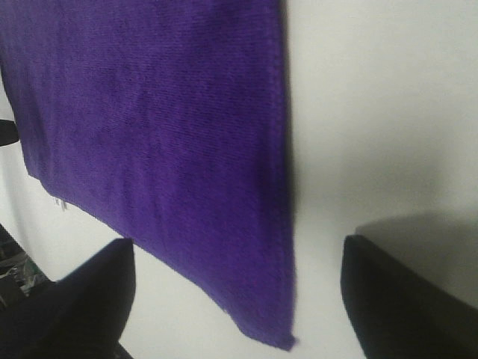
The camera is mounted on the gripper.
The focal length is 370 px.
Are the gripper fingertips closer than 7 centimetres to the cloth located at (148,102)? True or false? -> false
